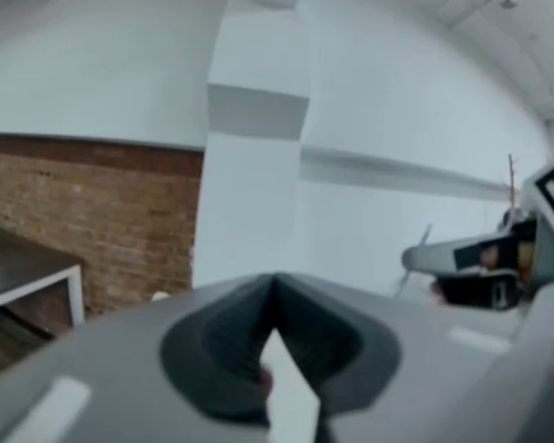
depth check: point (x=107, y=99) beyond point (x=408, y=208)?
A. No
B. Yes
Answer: A
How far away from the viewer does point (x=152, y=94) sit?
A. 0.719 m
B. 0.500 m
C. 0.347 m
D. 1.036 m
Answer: A
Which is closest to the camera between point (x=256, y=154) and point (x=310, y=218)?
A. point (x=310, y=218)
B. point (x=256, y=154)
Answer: B
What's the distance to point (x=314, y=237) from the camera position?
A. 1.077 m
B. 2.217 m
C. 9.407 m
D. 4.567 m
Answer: A
